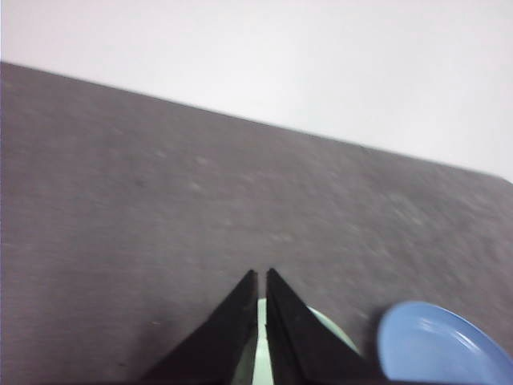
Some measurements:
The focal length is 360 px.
Prompt: What advance is still needed to bring the fingertips level with the blue plate at pixel (443,346)? Round it. Spell it out.
Response: Twenty-four centimetres

Prompt: In which direction and by how much should the end effector translate sideways to align with the blue plate at pixel (443,346)? Round it. Spell it out.
Response: Twenty-two centimetres to the right

Prompt: Looking at the wrist camera feed, what's the up/down separation between the blue plate at pixel (443,346) and the gripper's pointing line? Round it. Spell it out.
Response: Twenty-six centimetres down

